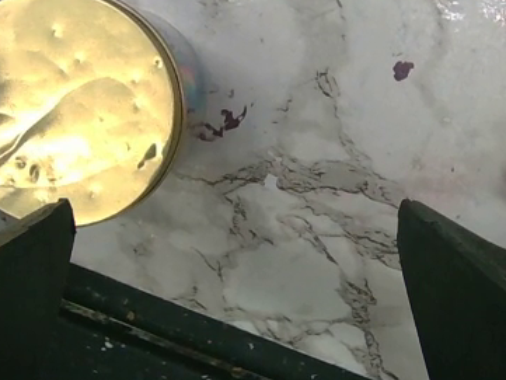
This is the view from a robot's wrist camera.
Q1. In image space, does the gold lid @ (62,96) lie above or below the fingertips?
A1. above

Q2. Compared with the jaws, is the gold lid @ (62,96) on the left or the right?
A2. left

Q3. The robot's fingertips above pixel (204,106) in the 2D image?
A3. no

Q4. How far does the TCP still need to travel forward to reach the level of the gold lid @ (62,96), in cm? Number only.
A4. 5.1

